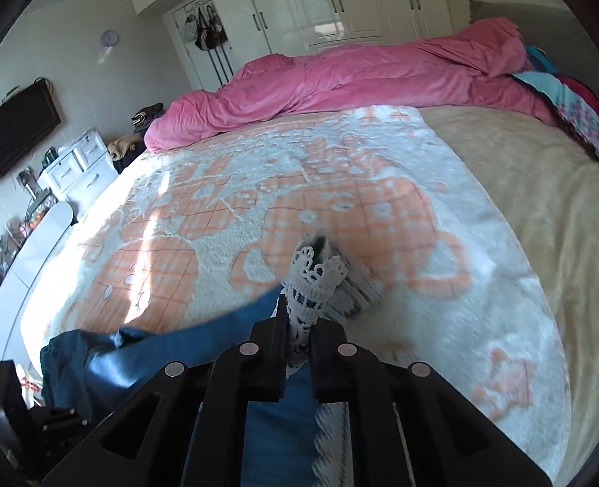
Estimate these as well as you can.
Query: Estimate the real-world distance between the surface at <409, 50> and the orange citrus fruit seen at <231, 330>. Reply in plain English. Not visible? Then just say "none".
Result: none
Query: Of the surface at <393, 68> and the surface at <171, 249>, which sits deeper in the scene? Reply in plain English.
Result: In terms of distance to the camera, between the surface at <393, 68> and the surface at <171, 249> the larger belongs to the surface at <393, 68>.
